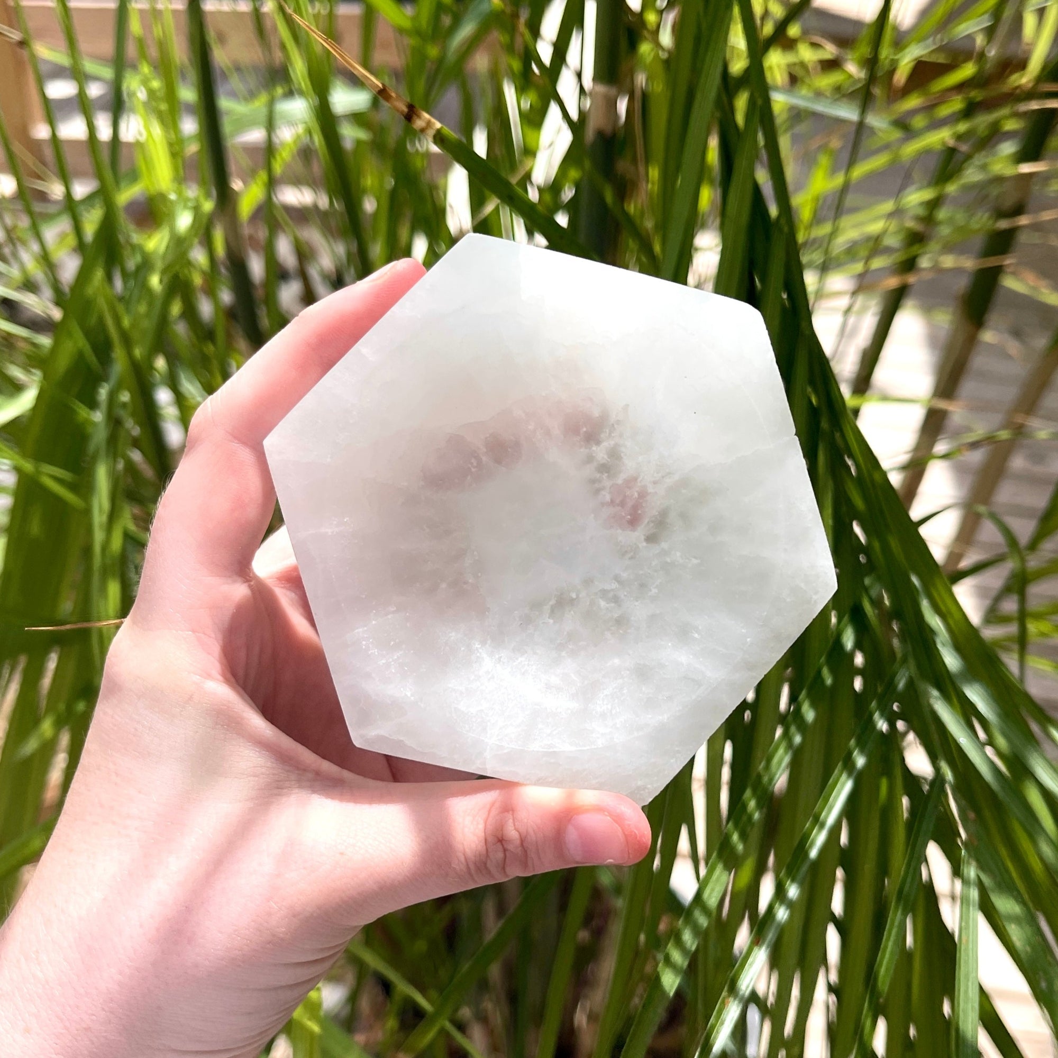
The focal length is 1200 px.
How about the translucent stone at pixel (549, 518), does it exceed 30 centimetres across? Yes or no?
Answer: No
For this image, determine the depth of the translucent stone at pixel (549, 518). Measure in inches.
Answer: 10.5 inches
